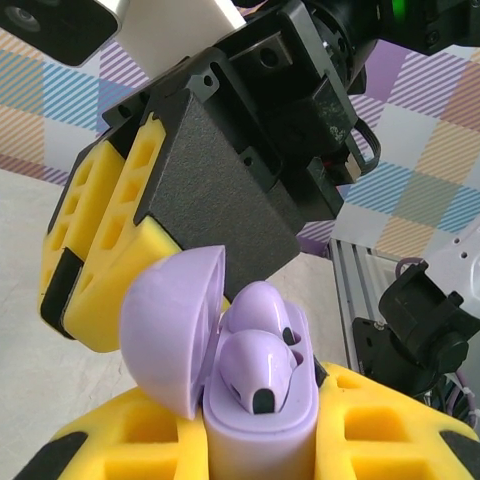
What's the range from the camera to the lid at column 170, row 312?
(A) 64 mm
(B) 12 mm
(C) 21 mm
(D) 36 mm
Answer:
A
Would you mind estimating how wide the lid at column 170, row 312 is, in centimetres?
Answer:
1.8 cm
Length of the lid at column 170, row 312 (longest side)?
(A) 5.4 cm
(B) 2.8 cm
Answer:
B
